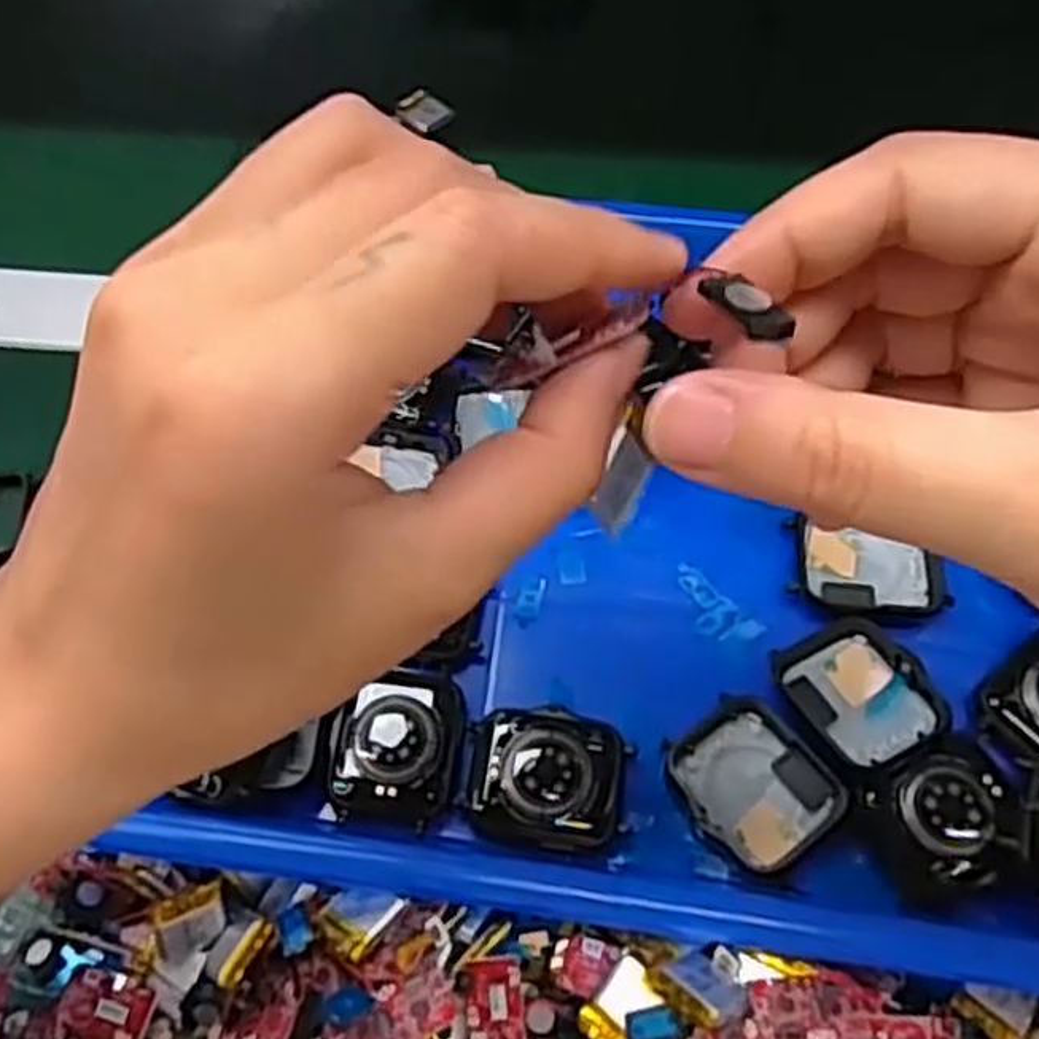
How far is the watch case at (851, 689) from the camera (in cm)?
31.3
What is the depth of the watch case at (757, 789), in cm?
30.2
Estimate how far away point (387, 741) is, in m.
0.308
